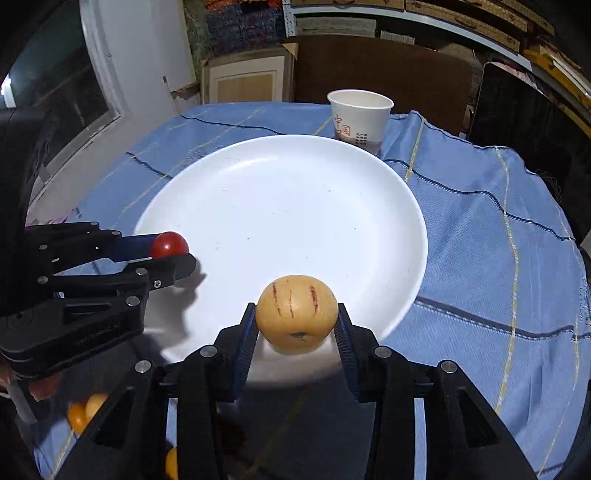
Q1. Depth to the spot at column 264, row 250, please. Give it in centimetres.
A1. 19.1 cm

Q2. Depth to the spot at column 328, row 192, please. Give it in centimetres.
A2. 22.2 cm

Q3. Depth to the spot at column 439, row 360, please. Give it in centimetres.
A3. 13.0 cm

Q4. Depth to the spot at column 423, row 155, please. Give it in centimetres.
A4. 26.0 cm

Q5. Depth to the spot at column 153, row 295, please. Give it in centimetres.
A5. 15.7 cm

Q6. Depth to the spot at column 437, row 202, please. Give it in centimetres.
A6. 21.6 cm

